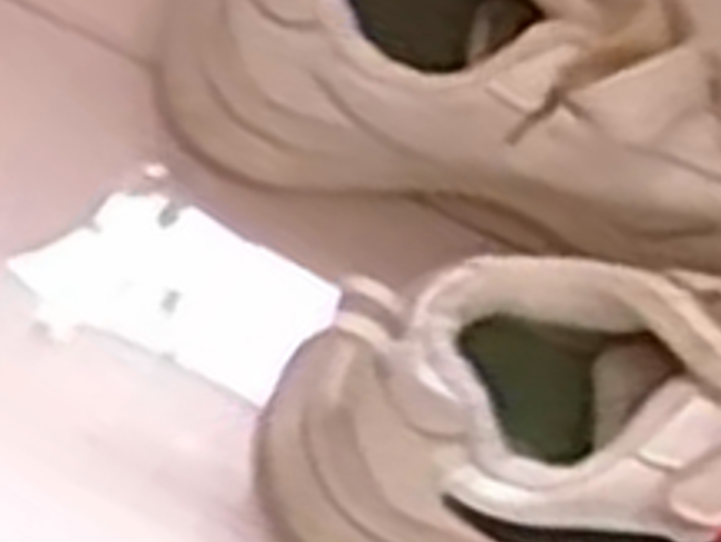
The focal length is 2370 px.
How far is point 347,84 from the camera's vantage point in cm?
55.5

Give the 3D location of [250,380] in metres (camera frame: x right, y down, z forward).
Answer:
(-0.026, 0.026, 0.571)

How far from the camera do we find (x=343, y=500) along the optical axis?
21.46 inches

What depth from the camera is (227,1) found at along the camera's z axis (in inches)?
21.76

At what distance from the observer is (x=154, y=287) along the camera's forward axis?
578 mm

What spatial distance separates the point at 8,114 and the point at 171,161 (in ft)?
0.142

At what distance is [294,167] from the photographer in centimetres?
58.0

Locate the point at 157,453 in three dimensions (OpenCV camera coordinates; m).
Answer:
(-0.048, 0.044, 0.567)

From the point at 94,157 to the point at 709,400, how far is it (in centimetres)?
16.6

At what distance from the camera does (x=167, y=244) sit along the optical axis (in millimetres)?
581

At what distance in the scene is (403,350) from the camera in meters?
0.512

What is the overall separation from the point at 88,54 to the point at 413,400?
145 mm

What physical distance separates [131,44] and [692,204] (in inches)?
5.73

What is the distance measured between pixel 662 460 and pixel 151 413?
12.2 cm

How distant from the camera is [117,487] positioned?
565 mm

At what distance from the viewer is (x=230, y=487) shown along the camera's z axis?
56.6cm

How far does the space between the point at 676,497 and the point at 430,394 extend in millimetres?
58

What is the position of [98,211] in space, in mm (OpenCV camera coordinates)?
(-65, -15, 584)
